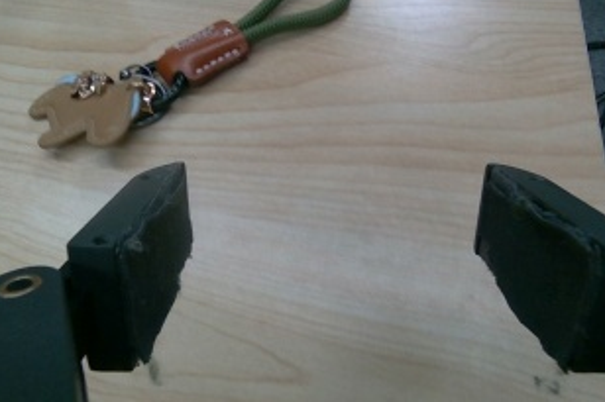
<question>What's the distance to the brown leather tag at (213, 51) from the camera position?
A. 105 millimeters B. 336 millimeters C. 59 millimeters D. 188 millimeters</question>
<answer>D. 188 millimeters</answer>
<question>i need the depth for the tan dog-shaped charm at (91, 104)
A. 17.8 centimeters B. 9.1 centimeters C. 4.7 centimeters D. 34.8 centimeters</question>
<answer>A. 17.8 centimeters</answer>
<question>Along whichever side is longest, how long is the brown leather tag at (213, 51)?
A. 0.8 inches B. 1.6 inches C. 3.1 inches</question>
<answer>B. 1.6 inches</answer>
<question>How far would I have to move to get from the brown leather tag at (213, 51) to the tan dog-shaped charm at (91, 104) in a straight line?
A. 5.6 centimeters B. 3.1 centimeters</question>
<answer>A. 5.6 centimeters</answer>
